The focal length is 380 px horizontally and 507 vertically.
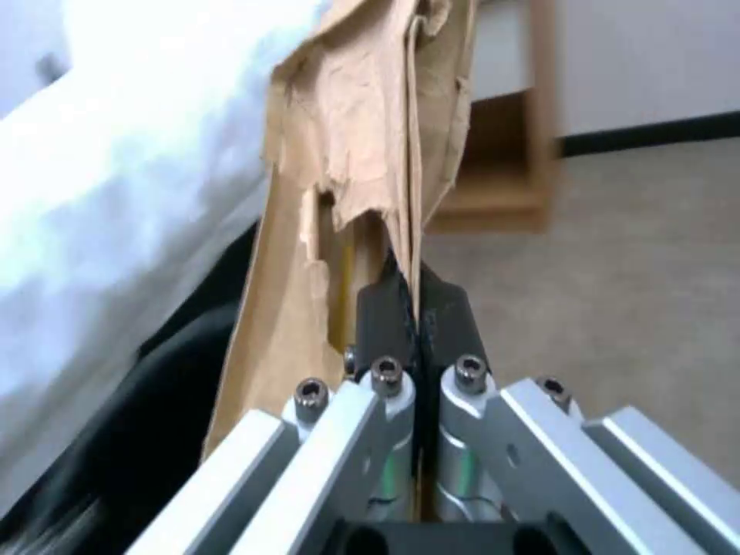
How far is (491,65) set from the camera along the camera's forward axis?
799mm

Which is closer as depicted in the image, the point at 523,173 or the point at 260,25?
the point at 260,25

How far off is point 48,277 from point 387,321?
49.6cm

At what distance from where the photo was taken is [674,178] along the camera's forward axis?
90.0cm

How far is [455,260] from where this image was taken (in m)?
0.980

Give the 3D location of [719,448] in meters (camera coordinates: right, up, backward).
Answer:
(0.475, -0.172, -0.511)

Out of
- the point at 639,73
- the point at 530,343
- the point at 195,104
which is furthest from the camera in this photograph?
the point at 639,73

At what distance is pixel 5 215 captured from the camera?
418mm

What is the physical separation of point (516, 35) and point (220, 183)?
0.613 metres

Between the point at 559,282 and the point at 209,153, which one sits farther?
the point at 559,282

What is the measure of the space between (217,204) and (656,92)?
107.0 centimetres

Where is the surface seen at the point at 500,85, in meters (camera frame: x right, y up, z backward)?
(0.281, 0.317, -0.809)

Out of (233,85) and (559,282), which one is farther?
(559,282)

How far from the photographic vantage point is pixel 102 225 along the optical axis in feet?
1.580

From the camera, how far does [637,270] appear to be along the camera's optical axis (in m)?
0.756

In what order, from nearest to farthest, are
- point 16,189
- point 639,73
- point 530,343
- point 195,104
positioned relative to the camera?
point 16,189, point 195,104, point 530,343, point 639,73

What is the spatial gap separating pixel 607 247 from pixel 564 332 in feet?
0.752

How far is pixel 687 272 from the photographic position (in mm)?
712

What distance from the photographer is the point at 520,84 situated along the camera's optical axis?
792 mm

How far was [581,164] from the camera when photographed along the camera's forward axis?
1.066 meters

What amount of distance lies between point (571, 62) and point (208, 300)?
1.014 meters

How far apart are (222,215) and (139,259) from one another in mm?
149

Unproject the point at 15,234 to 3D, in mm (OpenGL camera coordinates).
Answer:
(-398, 38, -419)
